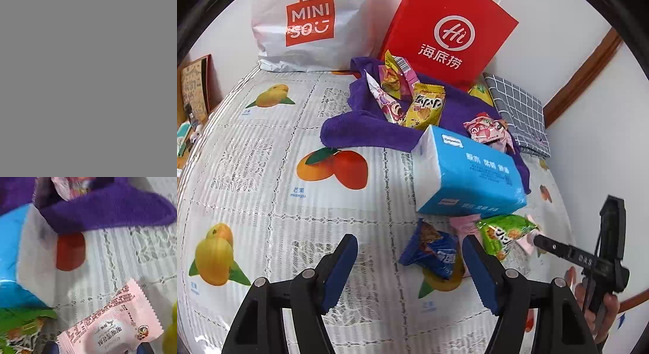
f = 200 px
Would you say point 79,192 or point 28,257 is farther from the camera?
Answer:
Point 79,192
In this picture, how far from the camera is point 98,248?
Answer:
About 19.7 cm
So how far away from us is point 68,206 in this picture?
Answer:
About 19.5 cm
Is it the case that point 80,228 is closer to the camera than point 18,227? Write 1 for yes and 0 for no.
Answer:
0
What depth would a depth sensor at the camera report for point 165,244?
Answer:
About 17.3 cm
